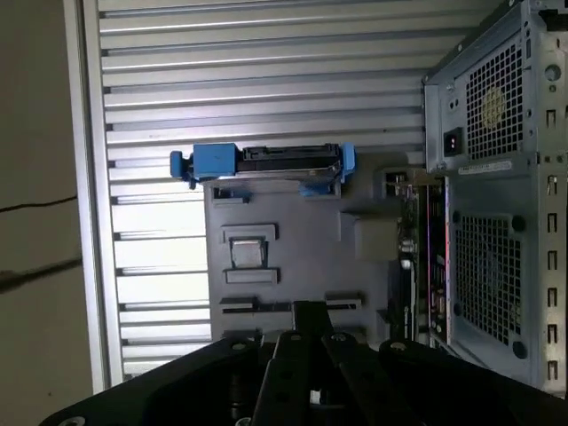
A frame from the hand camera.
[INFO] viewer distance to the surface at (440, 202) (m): 0.33
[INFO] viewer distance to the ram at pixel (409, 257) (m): 0.30
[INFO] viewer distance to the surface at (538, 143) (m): 0.20
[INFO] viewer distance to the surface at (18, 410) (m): 1.22
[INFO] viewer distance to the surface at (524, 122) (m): 0.21
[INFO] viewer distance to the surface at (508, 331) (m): 0.24
